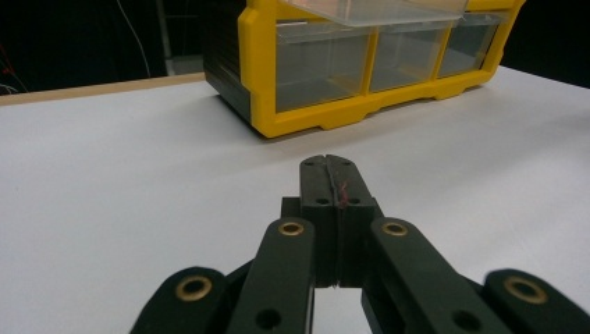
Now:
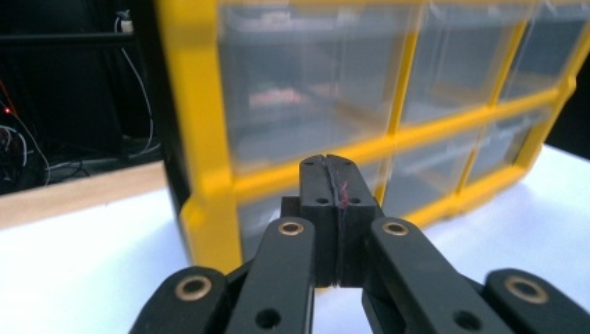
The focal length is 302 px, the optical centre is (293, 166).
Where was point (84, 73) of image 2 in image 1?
[83, 33]
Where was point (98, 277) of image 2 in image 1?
[153, 122]
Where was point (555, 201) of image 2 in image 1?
[512, 97]
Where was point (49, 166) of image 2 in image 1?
hidden
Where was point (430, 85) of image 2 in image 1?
out of view
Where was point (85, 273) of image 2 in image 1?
[142, 120]
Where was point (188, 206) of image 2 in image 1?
[244, 12]
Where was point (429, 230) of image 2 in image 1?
[410, 107]
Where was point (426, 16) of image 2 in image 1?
out of view
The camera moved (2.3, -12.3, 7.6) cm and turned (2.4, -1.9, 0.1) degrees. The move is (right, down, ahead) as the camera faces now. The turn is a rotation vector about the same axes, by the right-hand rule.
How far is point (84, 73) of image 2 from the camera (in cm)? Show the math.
Same point in image 1: (83, 33)
Lens distortion: small
Without the rotation = (83, 33) rotated by (-2.4, 1.9, -0.1) degrees = (101, 51)
Parallax in y = 51 - 73 = -22 px
Pixels from centre = 51 - 166 = -115 px
Depth = (focal length * move down - pixels from centre * move ahead) / parallax = (302 * (-12.3) - (-115) * 7.6) / (-22) = (-3714.6 - (-874)) / (-22) = -2840.6 / (-22) = 129.1 cm
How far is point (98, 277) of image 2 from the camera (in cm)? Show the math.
Same point in image 1: (153, 122)
Lens distortion: small
Without the rotation = (153, 122) rotated by (-2.4, 1.9, -0.1) degrees = (166, 136)
Parallax in y = 136 - 277 = -141 px
Pixels from centre = 136 - 166 = -30 px
Depth = (focal length * move down - pixels from centre * move ahead) / parallax = (302 * (-12.3) - (-30) * 7.6) / (-141) = (-3714.6 - (-228)) / (-141) = -3486.6 / (-141) = 24.7 cm
